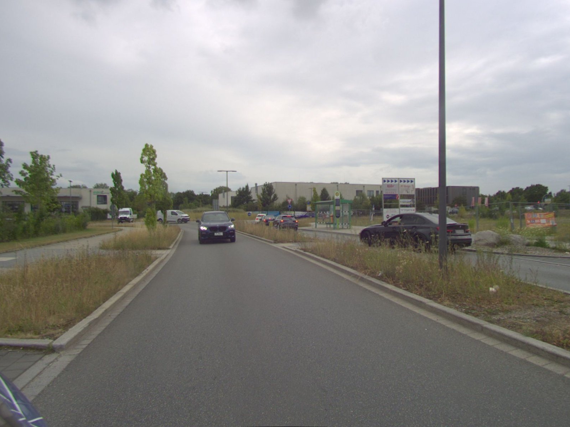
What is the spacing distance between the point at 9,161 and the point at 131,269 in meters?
18.3

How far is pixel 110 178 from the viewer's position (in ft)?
163

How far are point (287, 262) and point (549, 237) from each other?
406 inches

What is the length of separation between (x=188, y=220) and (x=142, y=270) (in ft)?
169

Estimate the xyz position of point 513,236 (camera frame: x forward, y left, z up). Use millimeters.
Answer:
(14092, -9124, -900)

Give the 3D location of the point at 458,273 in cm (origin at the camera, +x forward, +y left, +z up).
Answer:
(631, -309, -104)

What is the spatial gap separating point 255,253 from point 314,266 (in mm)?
4124

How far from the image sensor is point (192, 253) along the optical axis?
1437 centimetres

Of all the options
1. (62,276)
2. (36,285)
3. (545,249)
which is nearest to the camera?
(36,285)

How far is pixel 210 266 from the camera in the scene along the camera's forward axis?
10.2 meters

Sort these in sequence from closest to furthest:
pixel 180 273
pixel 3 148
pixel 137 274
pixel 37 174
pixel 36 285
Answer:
1. pixel 36 285
2. pixel 137 274
3. pixel 180 273
4. pixel 3 148
5. pixel 37 174

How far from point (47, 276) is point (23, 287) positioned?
135cm

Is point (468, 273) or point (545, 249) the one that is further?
point (545, 249)

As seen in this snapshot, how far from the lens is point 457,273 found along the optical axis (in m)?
5.77

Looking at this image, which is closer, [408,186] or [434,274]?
[434,274]

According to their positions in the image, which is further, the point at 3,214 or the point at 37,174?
the point at 37,174

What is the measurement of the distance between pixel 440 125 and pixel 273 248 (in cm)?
960

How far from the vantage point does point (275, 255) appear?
12426 mm

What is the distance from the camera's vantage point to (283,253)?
42.7 ft

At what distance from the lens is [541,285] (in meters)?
5.69

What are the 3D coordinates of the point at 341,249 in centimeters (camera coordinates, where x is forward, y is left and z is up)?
(1100, -175, -109)

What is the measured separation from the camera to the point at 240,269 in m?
9.37

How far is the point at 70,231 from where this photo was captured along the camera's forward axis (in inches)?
1194
